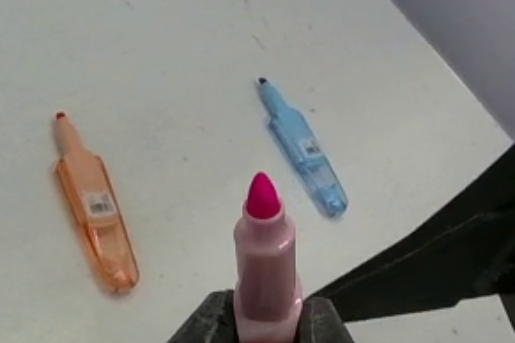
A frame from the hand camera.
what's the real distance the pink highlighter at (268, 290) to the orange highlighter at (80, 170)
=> Roughly 29.6 cm in a straight line.
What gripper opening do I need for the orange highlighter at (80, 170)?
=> Around 2.4 cm across.
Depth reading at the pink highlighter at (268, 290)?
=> About 12.5 cm.
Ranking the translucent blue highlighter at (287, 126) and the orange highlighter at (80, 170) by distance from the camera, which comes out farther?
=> It's the translucent blue highlighter.
